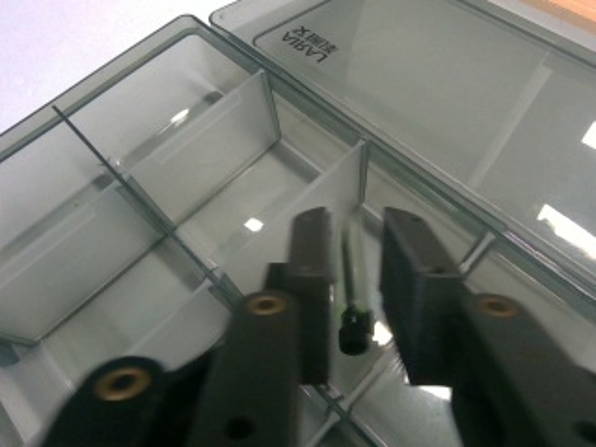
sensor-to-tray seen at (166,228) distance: 6.4 inches
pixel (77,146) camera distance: 6.6 inches
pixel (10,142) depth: 5.8 inches
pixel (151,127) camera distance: 7.7 inches
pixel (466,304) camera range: 2.7 inches
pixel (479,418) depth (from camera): 2.3 inches
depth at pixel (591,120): 6.8 inches
